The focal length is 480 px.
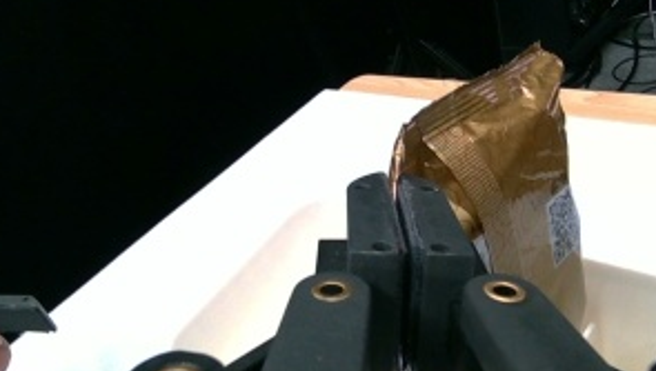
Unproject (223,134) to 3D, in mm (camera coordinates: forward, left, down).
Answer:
(1363, 289, -142)

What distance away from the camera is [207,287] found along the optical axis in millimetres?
424

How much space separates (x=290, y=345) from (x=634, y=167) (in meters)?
0.347

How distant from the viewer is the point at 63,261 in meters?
1.191

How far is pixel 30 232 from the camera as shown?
1135 millimetres

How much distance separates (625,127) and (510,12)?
45.15 inches

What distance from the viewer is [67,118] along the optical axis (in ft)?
3.704

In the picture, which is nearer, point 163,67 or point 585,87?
point 163,67

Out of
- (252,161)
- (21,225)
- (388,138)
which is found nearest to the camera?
(388,138)

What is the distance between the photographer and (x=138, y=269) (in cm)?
48.8

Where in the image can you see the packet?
[501,167]

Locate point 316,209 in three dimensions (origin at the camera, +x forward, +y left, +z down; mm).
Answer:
(446, 10, 23)

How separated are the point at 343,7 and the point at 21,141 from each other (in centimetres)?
93.0

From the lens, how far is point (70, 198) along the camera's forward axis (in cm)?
116.8

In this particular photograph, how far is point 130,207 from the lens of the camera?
1257mm

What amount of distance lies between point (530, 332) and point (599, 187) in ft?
1.024

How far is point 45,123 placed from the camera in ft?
3.626

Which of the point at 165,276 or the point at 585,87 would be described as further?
the point at 585,87
